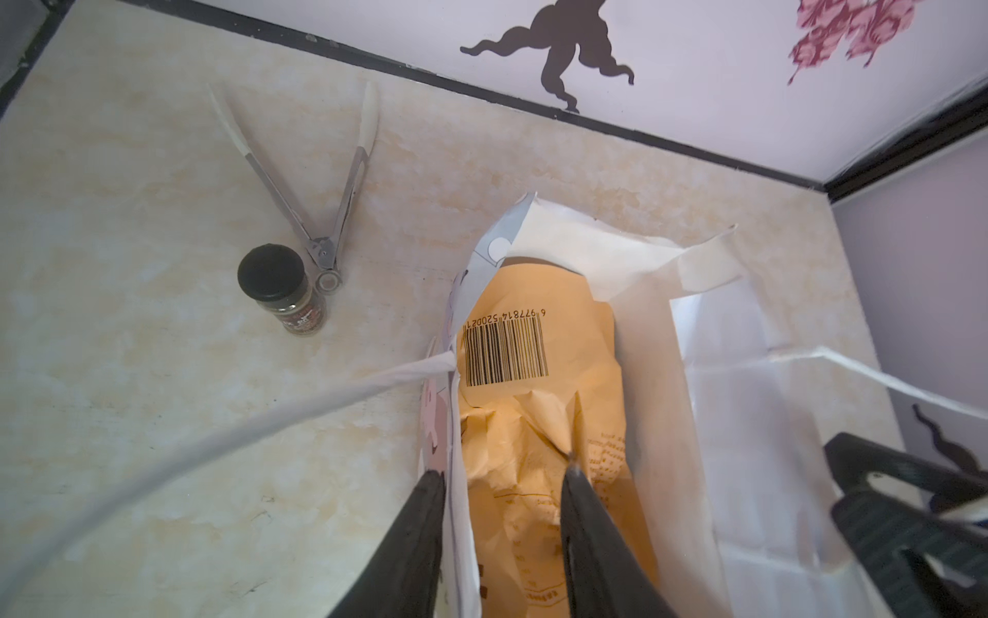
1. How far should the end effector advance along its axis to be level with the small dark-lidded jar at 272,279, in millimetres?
162 mm
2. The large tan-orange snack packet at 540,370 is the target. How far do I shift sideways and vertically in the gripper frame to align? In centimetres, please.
2.3 cm to the right, 2.3 cm down
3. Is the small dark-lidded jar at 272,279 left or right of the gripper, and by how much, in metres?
0.157 m to the left
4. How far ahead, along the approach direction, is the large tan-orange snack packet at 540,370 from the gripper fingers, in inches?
3.1 in
